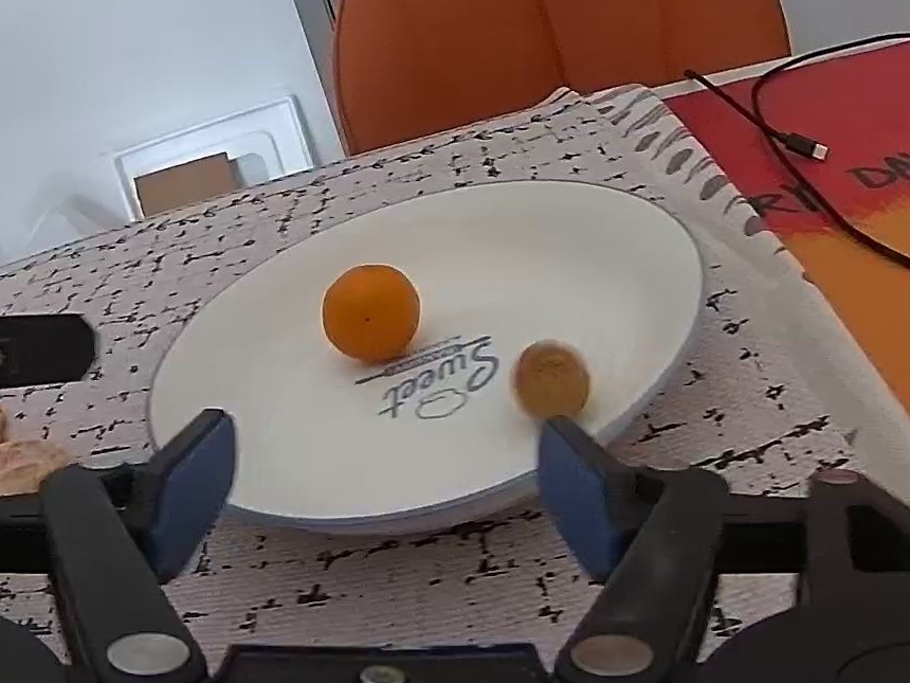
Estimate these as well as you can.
**Let's figure out how wide the orange at (368,305) is. Answer in centimetres. Number only.**
3.9

**The white plate at (426,438) is how far from the camera, in centimetres? Number only.**
26.9

**Tell me the distance between the camera and the orange at (368,305). Answer in centimetres. Number only.**
30.7

